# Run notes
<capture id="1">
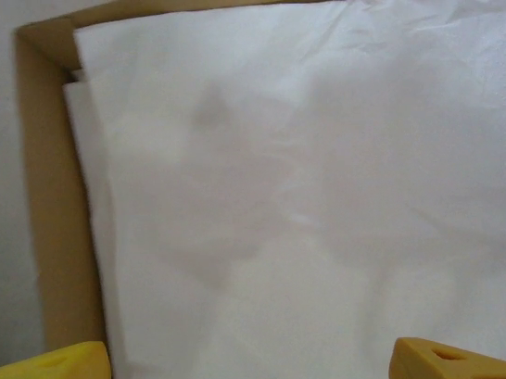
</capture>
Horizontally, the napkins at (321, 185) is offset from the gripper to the right.
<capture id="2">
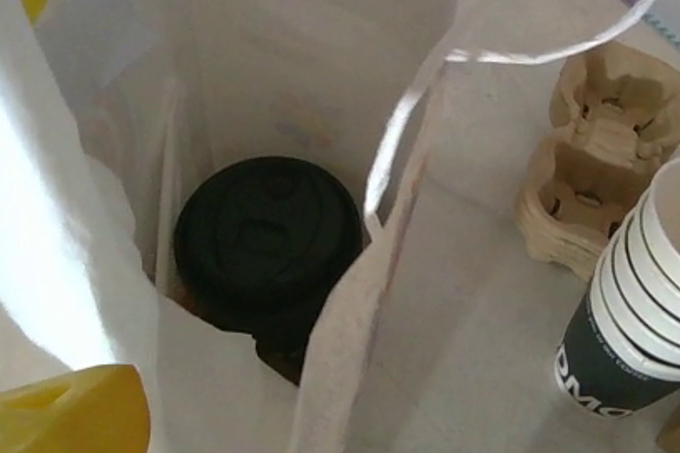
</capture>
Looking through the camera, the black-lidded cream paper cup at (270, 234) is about 30.5 cm away.
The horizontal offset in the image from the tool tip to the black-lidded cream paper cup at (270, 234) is 7.5 cm left.
